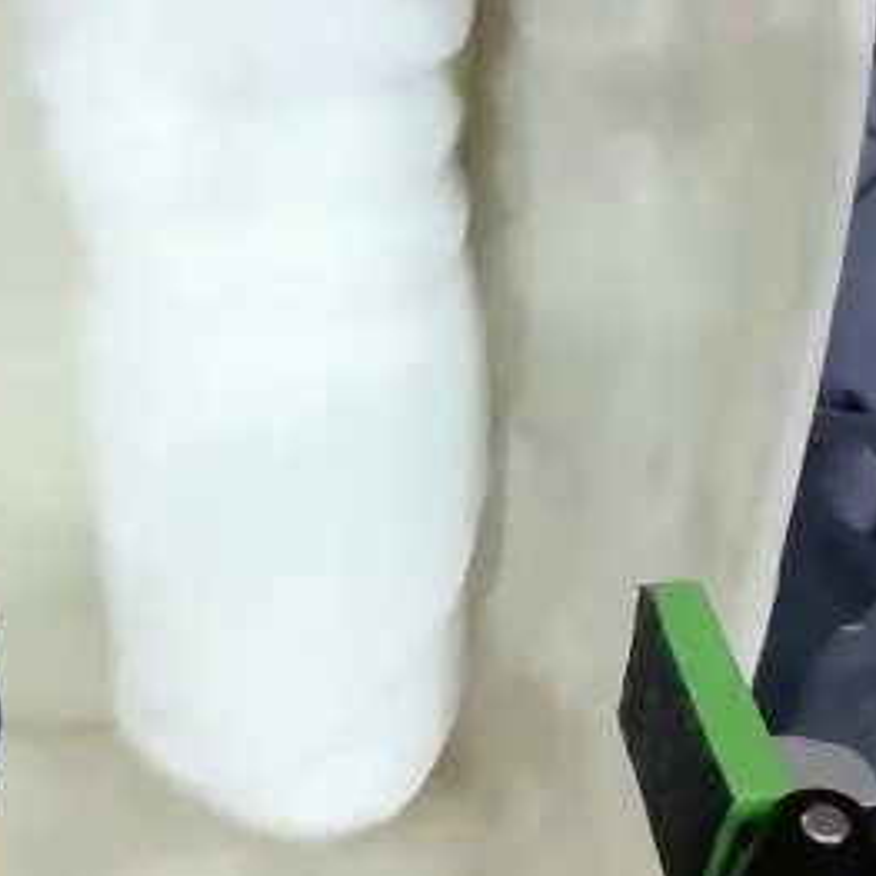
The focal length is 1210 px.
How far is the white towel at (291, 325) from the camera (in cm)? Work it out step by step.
Real size ~ 7.3 cm
Endpoints: (80, 327), (476, 325)
Size in pixels = sqrt((476 - 80)**2 + (327 - 325)**2) = 396 px
Distance from the camera = focal length * real size / size in pixels = 1210 * 7.3 / 396 = 22.3 cm
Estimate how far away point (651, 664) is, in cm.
13.0
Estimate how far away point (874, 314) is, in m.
1.278
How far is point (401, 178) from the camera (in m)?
0.198
